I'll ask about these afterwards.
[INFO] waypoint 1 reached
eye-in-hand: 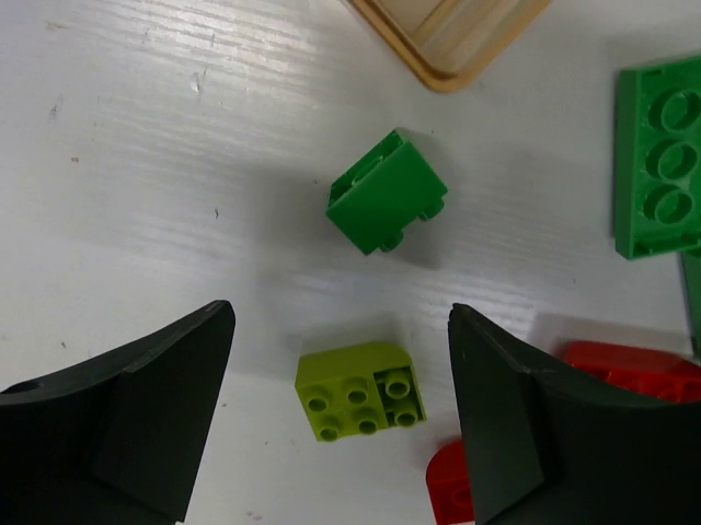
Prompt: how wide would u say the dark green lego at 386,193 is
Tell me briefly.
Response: The dark green lego at 386,193: about 3.1 cm.

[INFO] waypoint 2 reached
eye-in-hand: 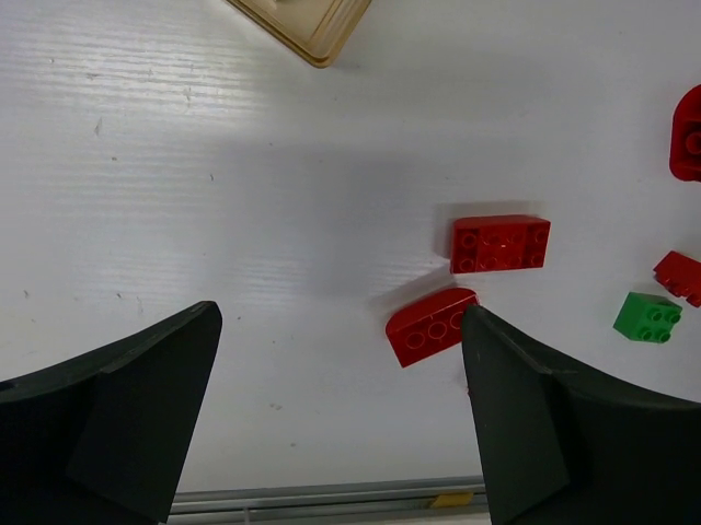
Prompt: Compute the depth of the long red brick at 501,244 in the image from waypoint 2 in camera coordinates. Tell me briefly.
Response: It's roughly 26.9 cm from the lens.

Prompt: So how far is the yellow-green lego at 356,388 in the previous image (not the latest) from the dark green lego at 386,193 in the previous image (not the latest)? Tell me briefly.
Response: About 7.8 cm.

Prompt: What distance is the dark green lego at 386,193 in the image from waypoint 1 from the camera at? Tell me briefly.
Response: Estimated at 12.4 cm.

